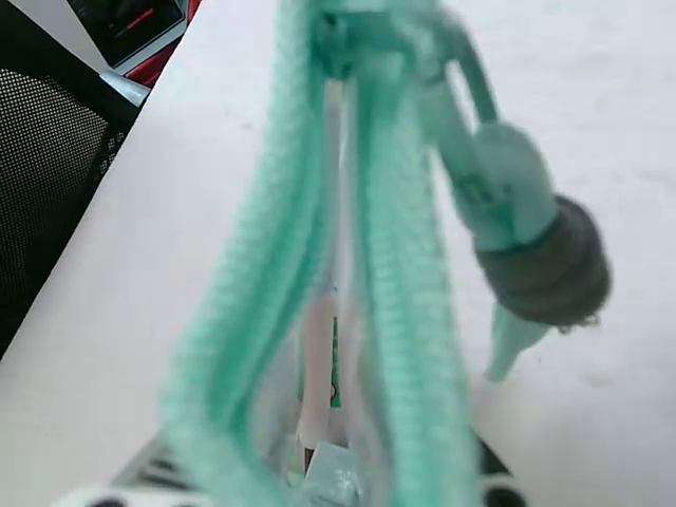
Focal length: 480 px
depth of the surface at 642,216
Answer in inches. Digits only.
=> 7.3
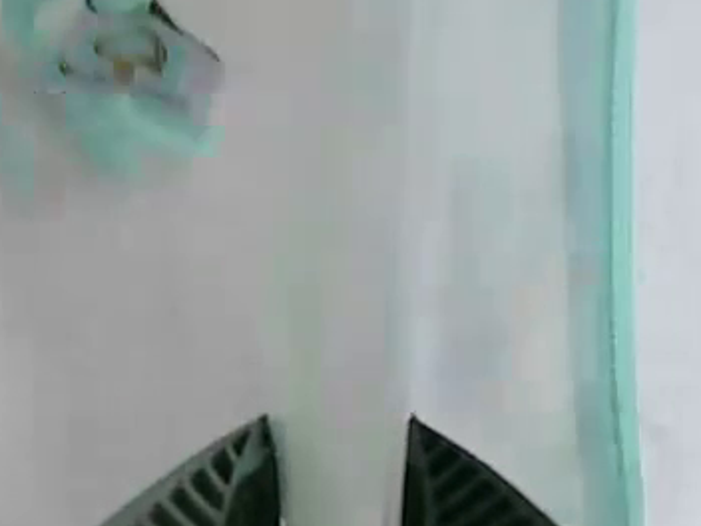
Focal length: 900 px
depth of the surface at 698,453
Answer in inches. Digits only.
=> 9.9
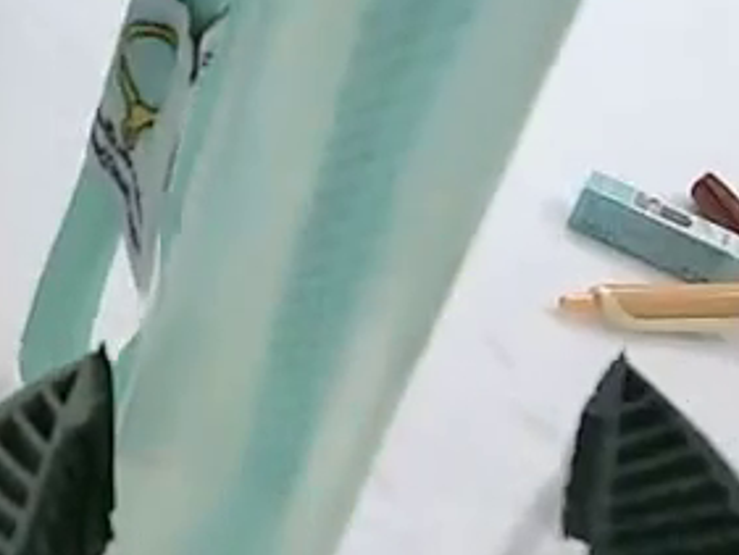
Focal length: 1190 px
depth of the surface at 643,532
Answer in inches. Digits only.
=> 4.1
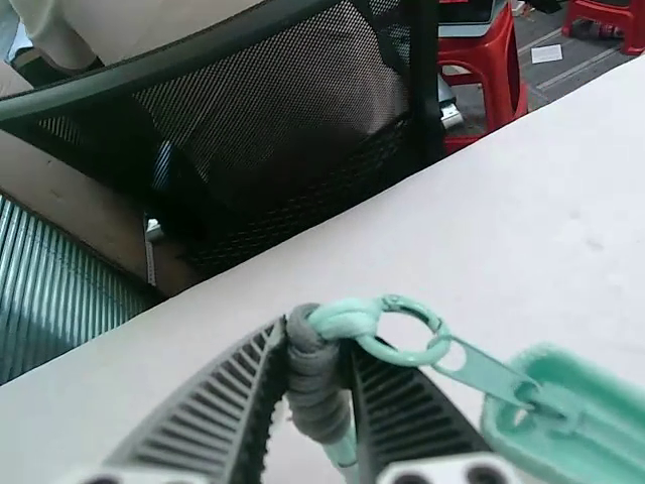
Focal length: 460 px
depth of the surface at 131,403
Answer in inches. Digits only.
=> 12.9
